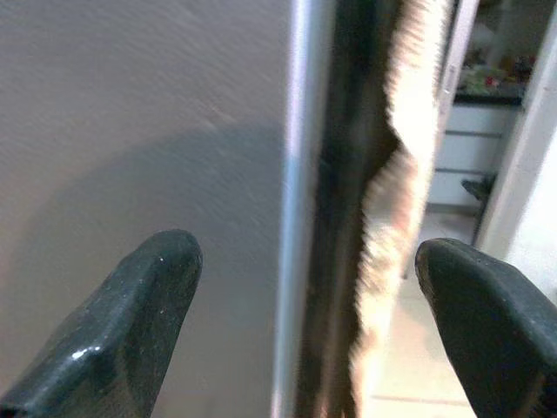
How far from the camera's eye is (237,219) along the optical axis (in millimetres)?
118

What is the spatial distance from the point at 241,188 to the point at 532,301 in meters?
0.080

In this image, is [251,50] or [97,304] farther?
[251,50]

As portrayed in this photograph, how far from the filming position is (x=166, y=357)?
0.079m

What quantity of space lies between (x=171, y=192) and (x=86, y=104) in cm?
3.5

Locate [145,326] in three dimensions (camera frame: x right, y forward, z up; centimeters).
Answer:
(-2.6, 6.6, -2.2)

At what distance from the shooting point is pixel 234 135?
4.16 inches

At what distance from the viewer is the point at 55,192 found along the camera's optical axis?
11.7cm

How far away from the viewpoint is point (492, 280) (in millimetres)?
71

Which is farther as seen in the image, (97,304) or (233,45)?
(233,45)

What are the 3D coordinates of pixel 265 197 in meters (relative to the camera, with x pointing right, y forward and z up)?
(-0.005, 0.115, 0.004)

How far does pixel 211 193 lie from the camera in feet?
0.376

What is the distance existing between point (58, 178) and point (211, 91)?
0.195 feet

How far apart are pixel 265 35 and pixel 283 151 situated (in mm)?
33

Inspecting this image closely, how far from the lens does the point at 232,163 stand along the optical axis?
0.360ft

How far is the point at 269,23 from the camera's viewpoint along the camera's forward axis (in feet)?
0.296

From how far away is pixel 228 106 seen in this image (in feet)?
0.333

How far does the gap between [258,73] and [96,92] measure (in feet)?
0.154

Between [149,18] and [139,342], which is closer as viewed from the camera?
[139,342]

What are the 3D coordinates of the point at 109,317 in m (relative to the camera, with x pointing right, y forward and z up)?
(-0.029, 0.060, -0.018)
